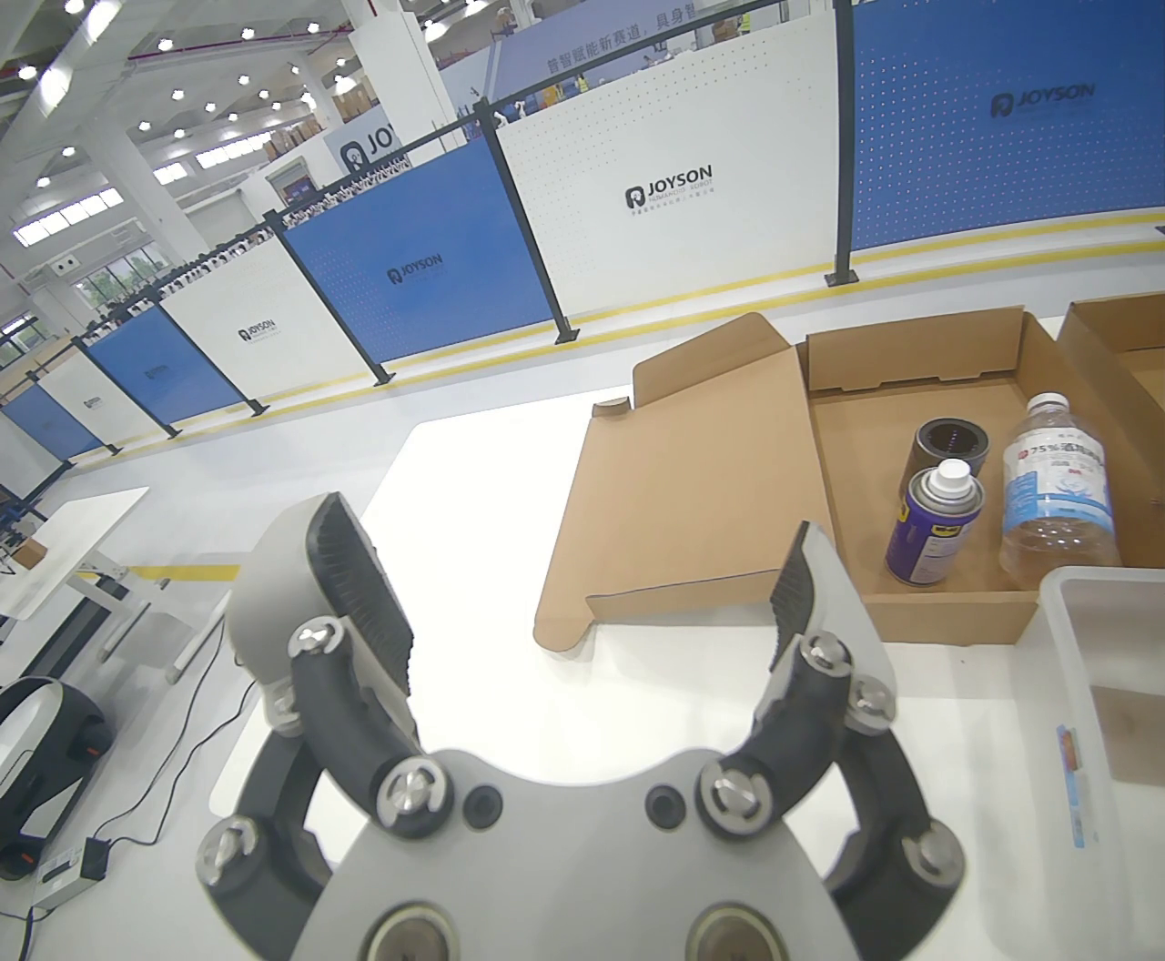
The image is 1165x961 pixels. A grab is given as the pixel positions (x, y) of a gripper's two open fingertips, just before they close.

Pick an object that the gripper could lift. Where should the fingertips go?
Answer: [[889, 490], [997, 520]]

